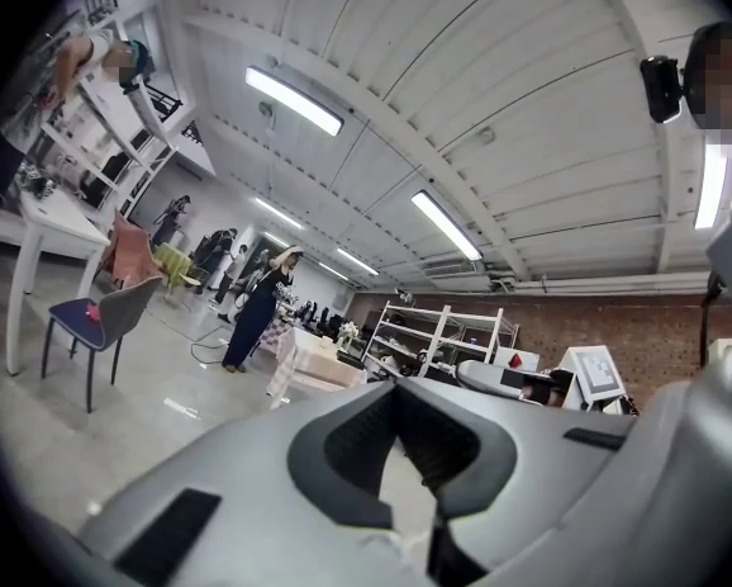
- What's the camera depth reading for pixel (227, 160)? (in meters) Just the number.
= 3.12
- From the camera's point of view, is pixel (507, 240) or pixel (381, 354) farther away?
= pixel (381, 354)
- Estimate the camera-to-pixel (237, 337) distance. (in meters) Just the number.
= 1.87
